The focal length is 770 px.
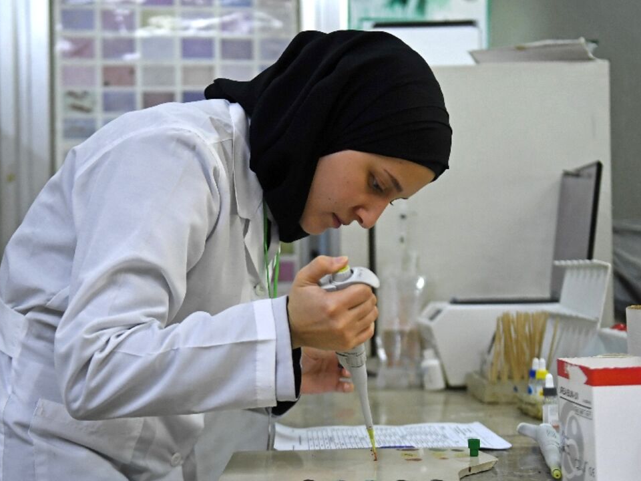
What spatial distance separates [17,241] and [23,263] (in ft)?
0.14

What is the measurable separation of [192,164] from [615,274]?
5.90 ft

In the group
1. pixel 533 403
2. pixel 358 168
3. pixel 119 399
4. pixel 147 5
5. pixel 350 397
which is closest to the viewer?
pixel 119 399

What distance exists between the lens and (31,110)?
2676 mm

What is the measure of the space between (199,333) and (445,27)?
6.99 ft

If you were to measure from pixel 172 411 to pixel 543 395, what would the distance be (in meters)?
0.79

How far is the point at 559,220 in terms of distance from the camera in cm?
223

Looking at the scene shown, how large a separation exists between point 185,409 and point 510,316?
122 cm

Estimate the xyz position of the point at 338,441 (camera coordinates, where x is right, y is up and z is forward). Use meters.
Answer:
(0.03, -0.36, 1.37)

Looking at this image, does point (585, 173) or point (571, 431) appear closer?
point (571, 431)

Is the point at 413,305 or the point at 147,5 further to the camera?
the point at 147,5

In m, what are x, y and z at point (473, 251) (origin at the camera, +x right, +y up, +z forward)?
(0.45, -0.03, 2.27)

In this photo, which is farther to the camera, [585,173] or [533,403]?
[585,173]

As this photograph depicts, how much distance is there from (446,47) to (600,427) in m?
2.11

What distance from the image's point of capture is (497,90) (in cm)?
227

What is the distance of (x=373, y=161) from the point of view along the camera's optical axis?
3.64 feet

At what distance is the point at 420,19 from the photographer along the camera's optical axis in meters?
2.75

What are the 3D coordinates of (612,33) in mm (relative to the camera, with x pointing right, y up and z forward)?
(1054, 749, 2784)

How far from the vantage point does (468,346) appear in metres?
2.06

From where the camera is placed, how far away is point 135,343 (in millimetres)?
857

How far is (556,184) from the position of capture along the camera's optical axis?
88.4 inches

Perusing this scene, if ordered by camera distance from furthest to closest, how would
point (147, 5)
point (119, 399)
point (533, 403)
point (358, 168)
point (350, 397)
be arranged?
1. point (147, 5)
2. point (350, 397)
3. point (533, 403)
4. point (358, 168)
5. point (119, 399)

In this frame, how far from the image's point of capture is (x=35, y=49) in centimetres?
267
